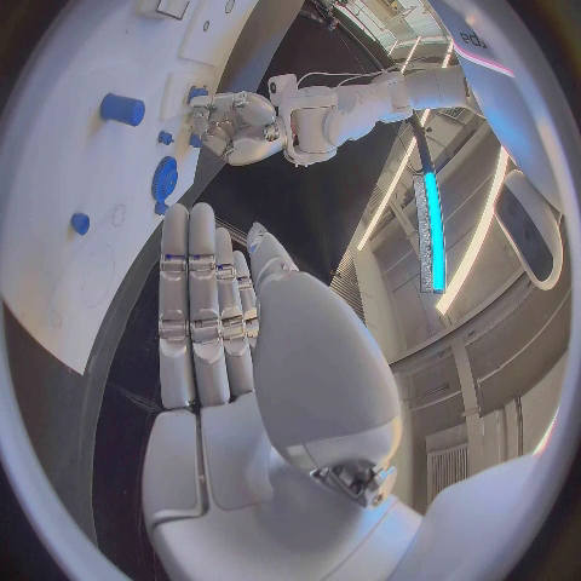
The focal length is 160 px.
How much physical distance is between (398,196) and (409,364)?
2473 mm

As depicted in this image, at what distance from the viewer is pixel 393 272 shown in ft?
8.388

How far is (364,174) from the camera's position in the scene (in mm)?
1117

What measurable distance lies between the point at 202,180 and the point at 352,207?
1.204 meters

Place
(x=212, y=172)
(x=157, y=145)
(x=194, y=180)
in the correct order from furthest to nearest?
1. (x=212, y=172)
2. (x=194, y=180)
3. (x=157, y=145)

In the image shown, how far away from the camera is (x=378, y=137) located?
96.2 centimetres

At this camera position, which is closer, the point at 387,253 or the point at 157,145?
the point at 157,145

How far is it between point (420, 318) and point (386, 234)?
146.2 centimetres

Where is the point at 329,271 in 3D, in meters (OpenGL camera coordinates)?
(0.441, 0.137, -1.563)

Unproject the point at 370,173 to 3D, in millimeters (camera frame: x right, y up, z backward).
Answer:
(718, 772, -1125)

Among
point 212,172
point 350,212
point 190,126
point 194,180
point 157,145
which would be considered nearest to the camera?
point 157,145

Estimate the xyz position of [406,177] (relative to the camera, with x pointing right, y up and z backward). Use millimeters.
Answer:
(2410, 1783, -2430)

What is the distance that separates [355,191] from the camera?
117.8 cm

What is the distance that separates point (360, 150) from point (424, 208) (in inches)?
32.72

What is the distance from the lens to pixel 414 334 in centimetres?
205.1

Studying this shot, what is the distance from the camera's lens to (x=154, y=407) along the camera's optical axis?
1.692 ft

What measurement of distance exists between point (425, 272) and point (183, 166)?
2.410 feet

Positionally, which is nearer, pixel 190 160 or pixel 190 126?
pixel 190 126

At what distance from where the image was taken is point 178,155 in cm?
22.0

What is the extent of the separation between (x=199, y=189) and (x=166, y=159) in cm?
28.5

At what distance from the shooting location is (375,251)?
2928mm

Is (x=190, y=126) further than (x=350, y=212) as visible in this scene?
No

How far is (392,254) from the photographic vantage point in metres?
2.601
